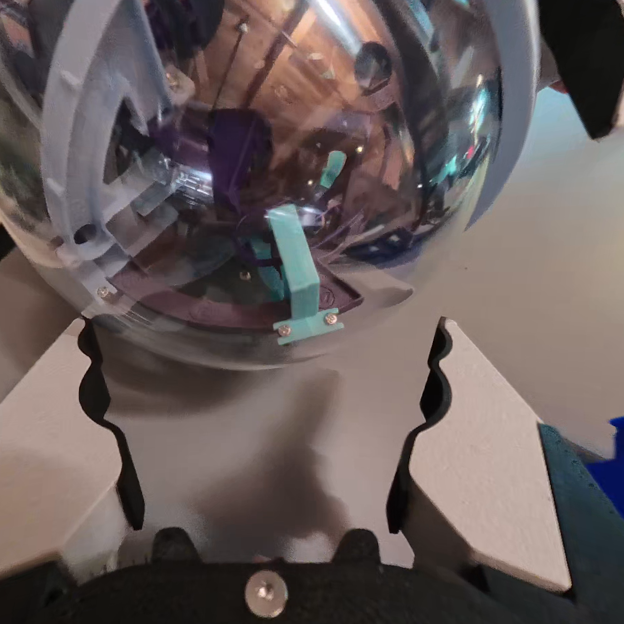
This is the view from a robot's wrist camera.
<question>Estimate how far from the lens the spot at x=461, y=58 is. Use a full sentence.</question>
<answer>The spot at x=461, y=58 lies at roughly 9.2 cm from the camera.</answer>
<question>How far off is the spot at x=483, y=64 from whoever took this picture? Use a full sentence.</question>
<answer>From the lens, the spot at x=483, y=64 is about 9.5 cm away.</answer>
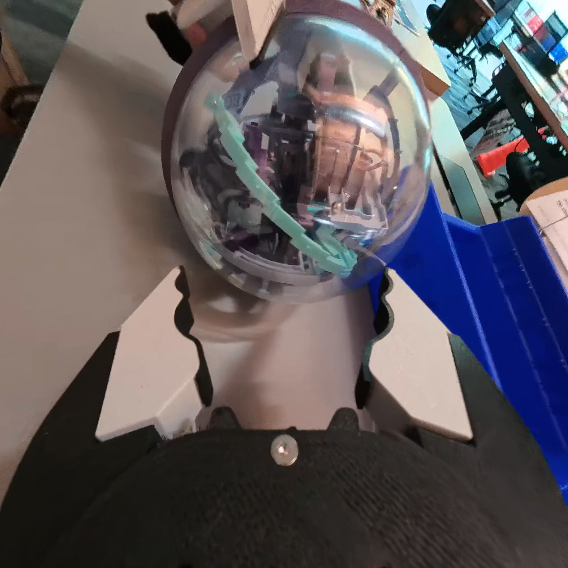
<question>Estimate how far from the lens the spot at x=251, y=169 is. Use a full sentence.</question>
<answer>The spot at x=251, y=169 lies at roughly 9.9 cm from the camera.</answer>
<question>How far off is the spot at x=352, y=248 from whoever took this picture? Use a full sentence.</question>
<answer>From the lens, the spot at x=352, y=248 is about 11.6 cm away.</answer>
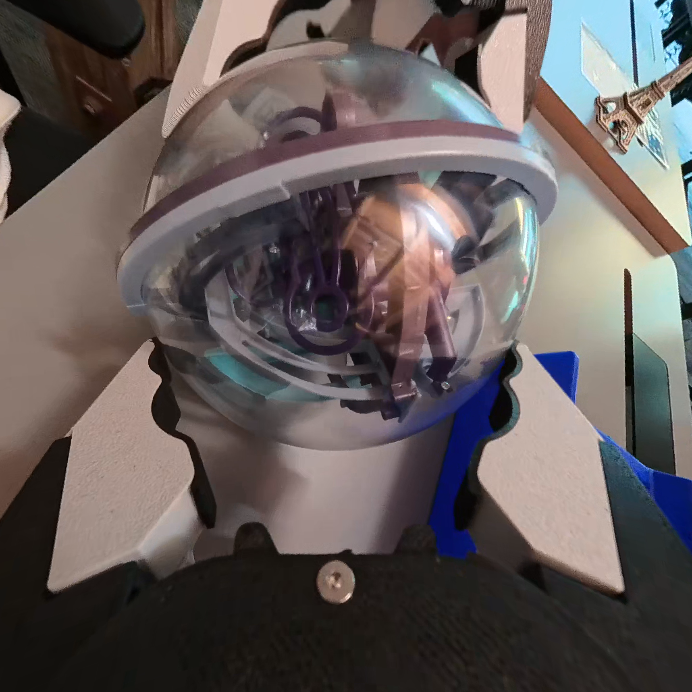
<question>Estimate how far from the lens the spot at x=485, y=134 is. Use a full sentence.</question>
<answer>The spot at x=485, y=134 lies at roughly 7.5 cm from the camera.</answer>
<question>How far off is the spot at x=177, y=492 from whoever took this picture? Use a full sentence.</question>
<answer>From the lens, the spot at x=177, y=492 is about 6.4 cm away.</answer>
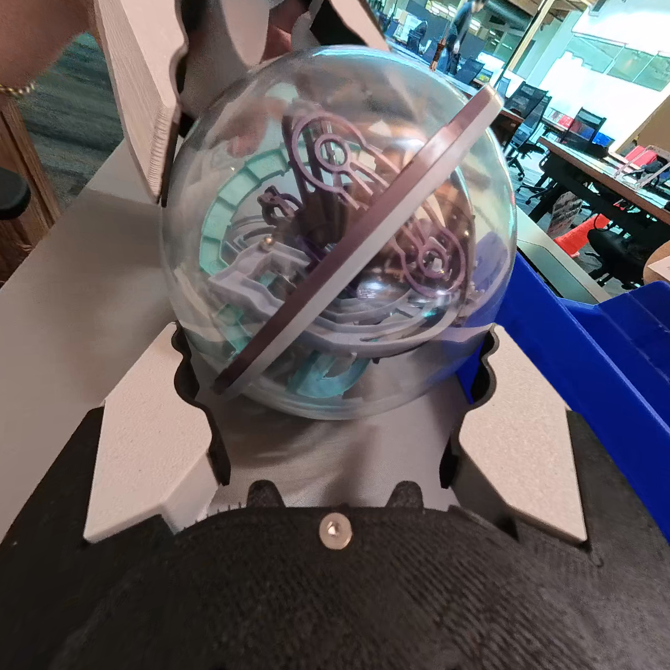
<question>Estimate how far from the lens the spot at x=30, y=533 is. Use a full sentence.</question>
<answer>The spot at x=30, y=533 lies at roughly 5.2 cm from the camera.</answer>
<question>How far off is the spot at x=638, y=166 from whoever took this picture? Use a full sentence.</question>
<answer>From the lens, the spot at x=638, y=166 is about 203.7 cm away.</answer>
